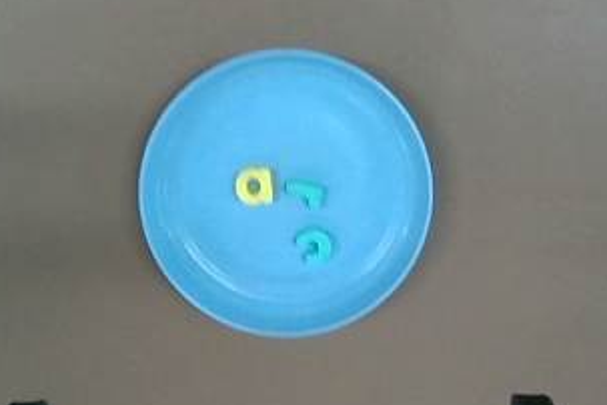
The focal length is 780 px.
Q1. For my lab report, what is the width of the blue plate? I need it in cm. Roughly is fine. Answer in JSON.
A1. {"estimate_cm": 20}

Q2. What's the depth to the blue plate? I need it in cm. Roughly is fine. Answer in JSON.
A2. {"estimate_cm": 54}

